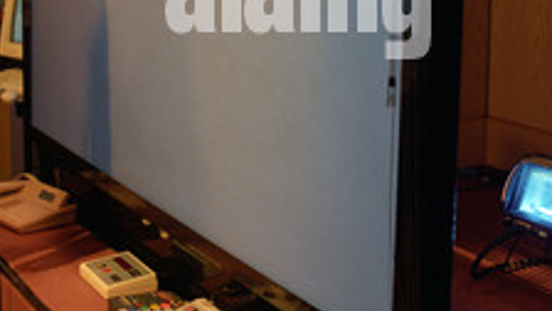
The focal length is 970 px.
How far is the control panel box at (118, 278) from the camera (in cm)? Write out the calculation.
Edge pixels: (85, 282), (154, 272)
Actual span ≈ 16.7 cm
Span in the image = sqrt((154 - 85)^2 + (282 - 272)^2) = 70 px
Distance from the camera = focal length * actual span / span in the image = 970 * 16.7 / 70 = 231.4 cm
